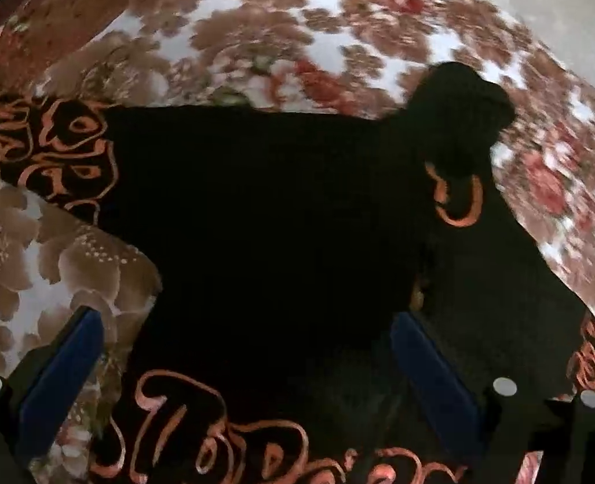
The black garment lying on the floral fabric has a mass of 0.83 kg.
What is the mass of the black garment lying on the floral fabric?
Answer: 0.83 kg
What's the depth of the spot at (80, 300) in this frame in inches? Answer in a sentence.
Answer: I'd estimate 14.1 inches.
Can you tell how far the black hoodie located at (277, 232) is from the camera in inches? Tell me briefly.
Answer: Approximately 17.3 inches.
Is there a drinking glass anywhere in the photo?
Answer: No, there isn't.
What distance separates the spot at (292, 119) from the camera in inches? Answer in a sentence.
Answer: The depth is 19.5 inches.
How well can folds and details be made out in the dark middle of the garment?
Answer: Hardly at all, because the area is so dark that most detail is lost.
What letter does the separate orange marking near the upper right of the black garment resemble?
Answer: A U or a hook
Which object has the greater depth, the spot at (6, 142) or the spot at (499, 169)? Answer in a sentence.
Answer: That's the spot at (499, 169).
